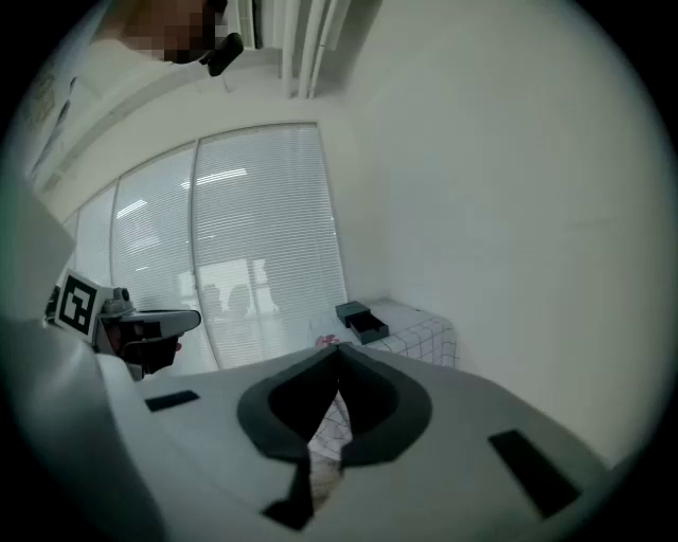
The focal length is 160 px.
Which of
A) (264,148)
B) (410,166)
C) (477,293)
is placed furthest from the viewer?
(264,148)

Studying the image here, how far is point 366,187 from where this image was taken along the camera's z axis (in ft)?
3.77

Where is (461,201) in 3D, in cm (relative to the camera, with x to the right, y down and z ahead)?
(44.7, -24.5, 47.8)

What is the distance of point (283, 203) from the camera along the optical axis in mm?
1053

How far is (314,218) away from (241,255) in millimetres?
572

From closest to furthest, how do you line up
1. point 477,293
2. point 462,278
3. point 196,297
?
point 477,293
point 462,278
point 196,297

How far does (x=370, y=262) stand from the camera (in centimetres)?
115.4

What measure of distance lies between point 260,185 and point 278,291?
77.4 cm

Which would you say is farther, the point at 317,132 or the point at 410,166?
the point at 317,132

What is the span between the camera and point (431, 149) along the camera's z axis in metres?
0.53

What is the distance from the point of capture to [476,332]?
0.48 m

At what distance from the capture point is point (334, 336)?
73.2cm

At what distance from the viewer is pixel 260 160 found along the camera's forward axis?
3.305 feet

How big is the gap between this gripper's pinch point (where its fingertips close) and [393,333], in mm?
623

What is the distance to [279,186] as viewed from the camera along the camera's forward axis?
3.425ft

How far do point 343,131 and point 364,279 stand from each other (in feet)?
4.13

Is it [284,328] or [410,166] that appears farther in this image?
[284,328]

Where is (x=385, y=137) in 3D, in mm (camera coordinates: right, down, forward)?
(279, -804, 797)

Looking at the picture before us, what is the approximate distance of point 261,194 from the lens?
3.339 feet

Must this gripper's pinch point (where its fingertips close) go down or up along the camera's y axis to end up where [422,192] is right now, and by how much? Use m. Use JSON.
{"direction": "up", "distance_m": 0.410}

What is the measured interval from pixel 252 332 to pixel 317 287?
56.8cm

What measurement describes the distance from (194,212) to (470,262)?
1660mm

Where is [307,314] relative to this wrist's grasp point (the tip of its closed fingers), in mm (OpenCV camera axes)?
(-214, 272, 976)

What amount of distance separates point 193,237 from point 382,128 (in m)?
1.49

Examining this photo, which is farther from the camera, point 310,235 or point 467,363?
point 310,235

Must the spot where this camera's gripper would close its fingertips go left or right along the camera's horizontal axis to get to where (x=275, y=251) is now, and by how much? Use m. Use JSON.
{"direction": "left", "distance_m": 0.426}

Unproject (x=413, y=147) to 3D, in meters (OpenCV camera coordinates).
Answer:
(0.356, -0.580, 0.619)
